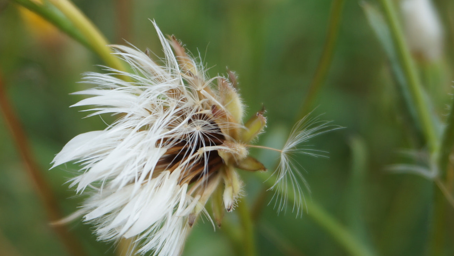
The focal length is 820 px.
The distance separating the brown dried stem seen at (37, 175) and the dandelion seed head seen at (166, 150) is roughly 3 cm.
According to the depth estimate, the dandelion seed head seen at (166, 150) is 9 cm from the camera.
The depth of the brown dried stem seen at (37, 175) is 12 cm.
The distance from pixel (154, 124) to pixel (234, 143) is 1 cm.
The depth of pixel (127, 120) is 9 cm.
